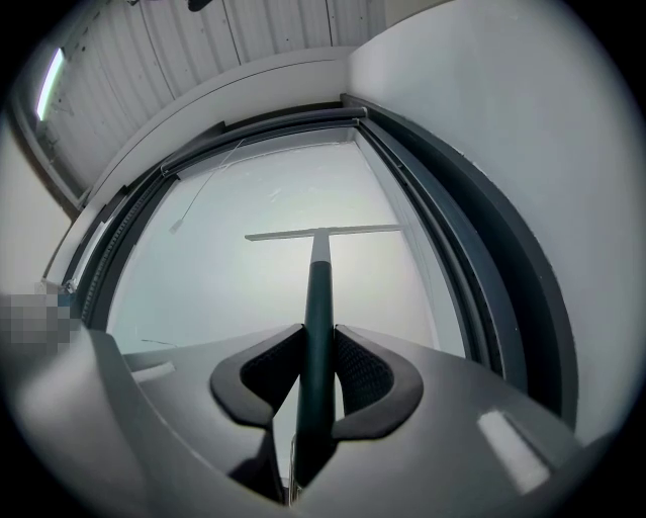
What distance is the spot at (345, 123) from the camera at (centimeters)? 36.9
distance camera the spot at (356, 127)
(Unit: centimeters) 37.9
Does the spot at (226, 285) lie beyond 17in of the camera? No.
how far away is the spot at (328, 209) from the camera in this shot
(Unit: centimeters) 27.6
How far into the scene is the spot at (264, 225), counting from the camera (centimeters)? 27.3
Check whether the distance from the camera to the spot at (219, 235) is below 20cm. No.
